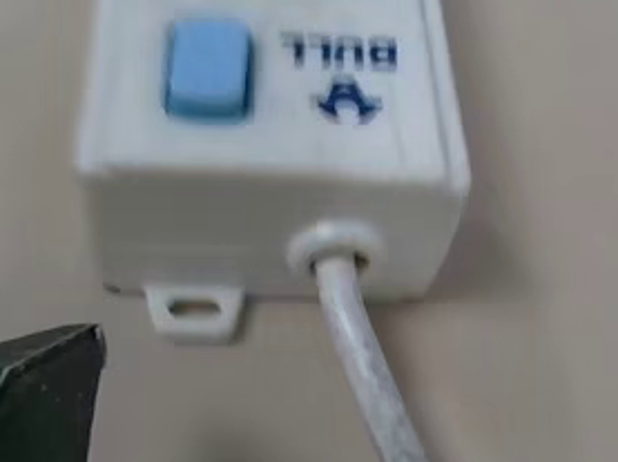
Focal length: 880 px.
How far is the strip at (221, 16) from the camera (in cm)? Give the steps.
Actual span ≈ 5.8 cm
Edges: (94, 16), (440, 16)
Span in pixels = 440 - 94 = 346 px
Distance = focal length * actual span / span in pixels = 880 * 5.8 / 346 = 14.8 cm
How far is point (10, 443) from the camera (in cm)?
7.2
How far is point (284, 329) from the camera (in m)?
0.15
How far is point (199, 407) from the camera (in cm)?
14.1
